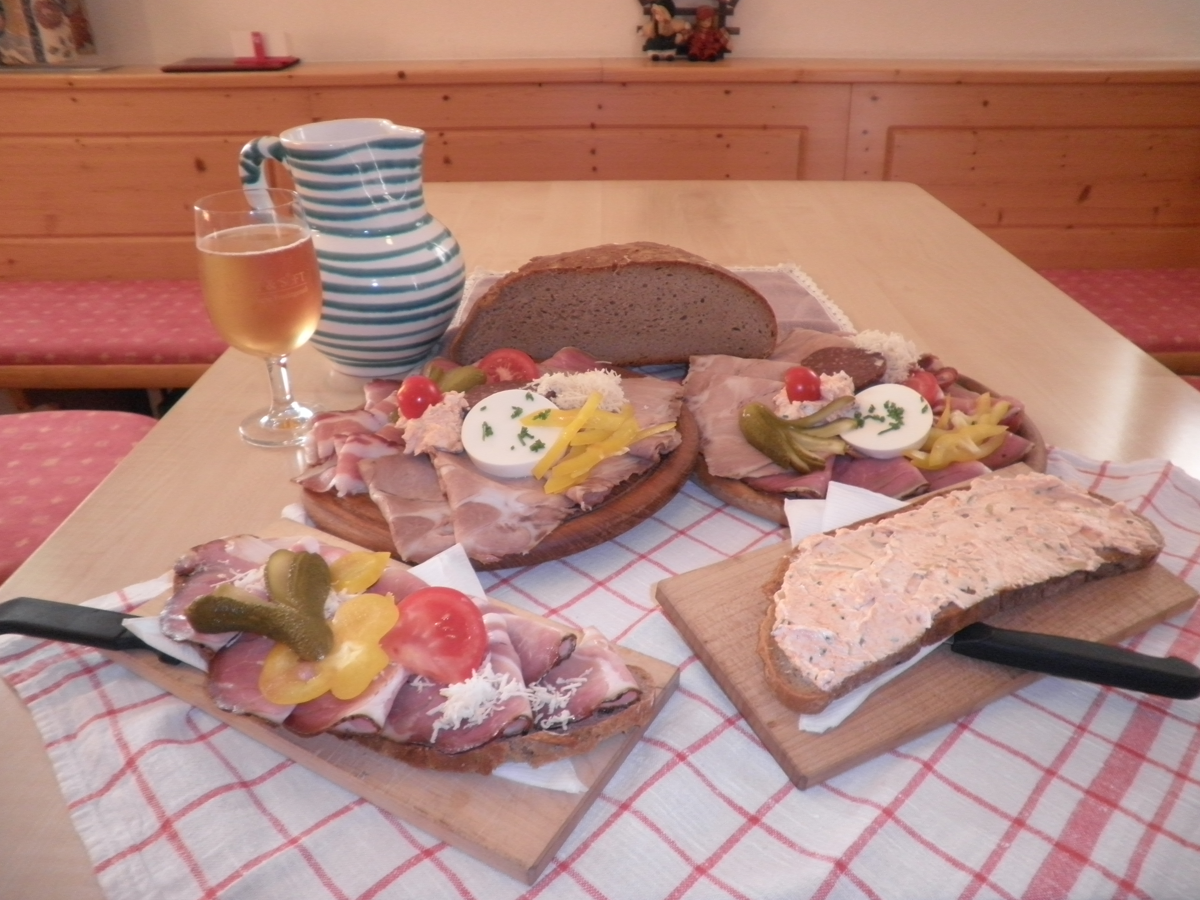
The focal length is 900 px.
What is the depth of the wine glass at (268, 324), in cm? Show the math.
Edge pixels: (247, 190), (285, 446)
True size: about 19.0 cm
Size in pixels = sqrt((285 - 247)^2 + (446 - 190)^2) = 259 px
Depth = focal length * true size / size in pixels = 900 * 19.0 / 259 = 66.0 cm
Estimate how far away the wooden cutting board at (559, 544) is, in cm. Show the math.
Edge pixels: (317, 527), (698, 442)
True size: about 29.0 cm
Size in pixels = sqrt((698 - 317)^2 + (527 - 442)^2) = 390 px
Depth = focal length * true size / size in pixels = 900 * 29.0 / 390 = 66.9 cm
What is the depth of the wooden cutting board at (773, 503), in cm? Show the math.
Edge pixels: (701, 485), (1029, 416)
True size: about 25.6 cm
Size in pixels = sqrt((1029 - 701)^2 + (485 - 416)^2) = 335 px
Depth = focal length * true size / size in pixels = 900 * 25.6 / 335 = 68.8 cm
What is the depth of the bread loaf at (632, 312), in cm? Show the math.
Edge pixels: (457, 330), (777, 328)
True size: about 31.0 cm
Size in pixels = sqrt((777 - 457)^2 + (330 - 328)^2) = 320 px
Depth = focal length * true size / size in pixels = 900 * 31.0 / 320 = 87.2 cm
